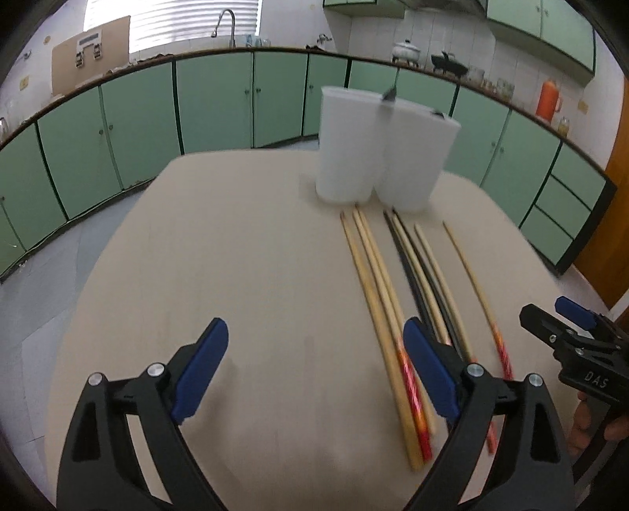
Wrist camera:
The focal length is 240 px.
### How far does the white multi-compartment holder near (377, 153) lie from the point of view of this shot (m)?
0.224 m.

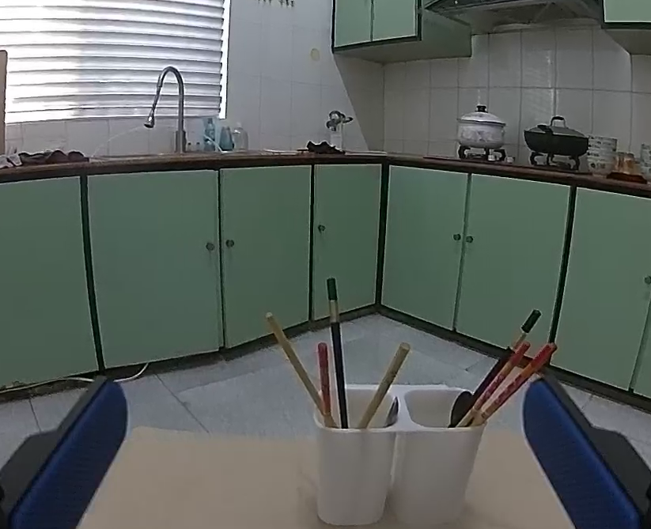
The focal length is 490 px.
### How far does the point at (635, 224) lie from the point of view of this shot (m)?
1.400 m.

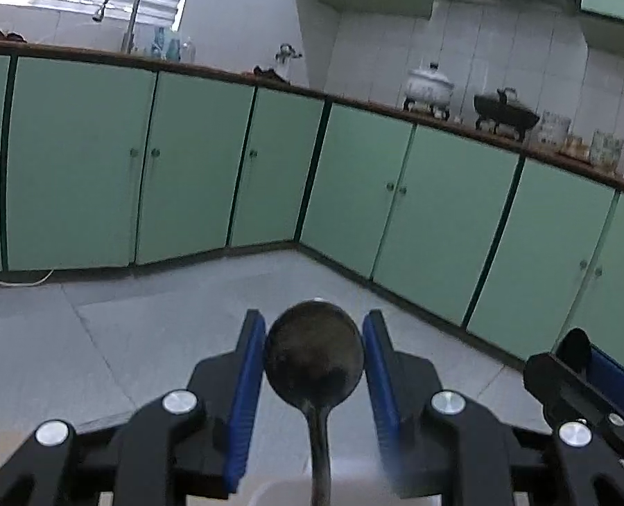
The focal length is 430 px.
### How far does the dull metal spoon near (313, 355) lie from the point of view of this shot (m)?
0.114 m.

